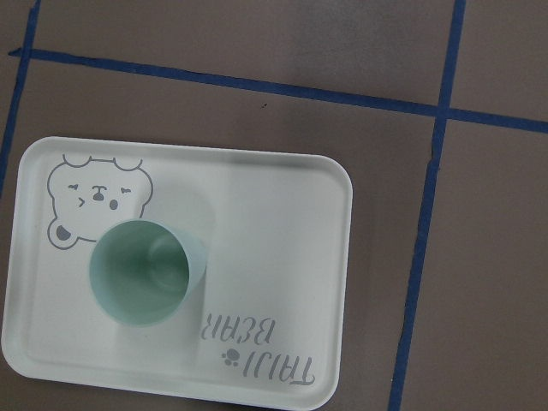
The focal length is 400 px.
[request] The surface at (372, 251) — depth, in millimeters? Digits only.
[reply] 350
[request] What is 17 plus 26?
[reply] 17 plus 26 is 43.
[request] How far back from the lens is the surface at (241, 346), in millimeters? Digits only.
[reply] 354
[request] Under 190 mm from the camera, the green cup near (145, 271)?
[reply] no
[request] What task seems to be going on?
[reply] Placing or picking up a cup on a tray
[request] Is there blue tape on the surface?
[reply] Yes, strips of blue tape cross the brown surface.
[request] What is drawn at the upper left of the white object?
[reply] A cartoon bear face
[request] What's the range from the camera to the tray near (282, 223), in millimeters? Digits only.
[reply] 356
